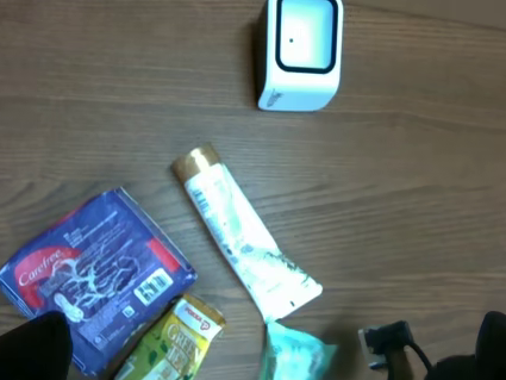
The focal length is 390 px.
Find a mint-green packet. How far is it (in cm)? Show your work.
Location: (298, 355)
Edges: (262, 365), (321, 378)
Apparent size = sqrt((321 - 262)^2 + (378 - 365)^2) = 60 px
Actual size: about 6.9 cm
Depth = focal length * actual size / apparent size = 390 * 6.9 / 60 = 44.9 cm
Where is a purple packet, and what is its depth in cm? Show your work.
Location: (102, 271)
Edges: (50, 228), (143, 323)
Apparent size = sqrt((143 - 50)^2 + (323 - 228)^2) = 133 px
Actual size: about 12.0 cm
Depth = focal length * actual size / apparent size = 390 * 12.0 / 133 = 35.2 cm
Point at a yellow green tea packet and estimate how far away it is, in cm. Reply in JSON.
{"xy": [158, 372], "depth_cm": 36.3}
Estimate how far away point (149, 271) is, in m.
0.361
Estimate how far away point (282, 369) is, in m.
0.425
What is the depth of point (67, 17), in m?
0.428
